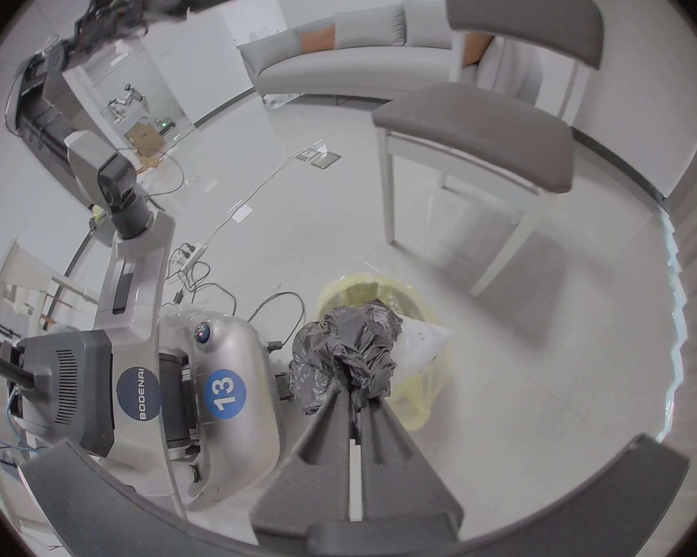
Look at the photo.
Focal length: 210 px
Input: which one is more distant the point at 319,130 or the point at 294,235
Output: the point at 319,130
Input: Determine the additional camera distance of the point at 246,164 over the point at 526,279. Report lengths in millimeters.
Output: around 658 millimeters
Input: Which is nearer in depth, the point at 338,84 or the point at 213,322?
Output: the point at 213,322
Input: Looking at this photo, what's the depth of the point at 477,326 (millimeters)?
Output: around 538 millimeters
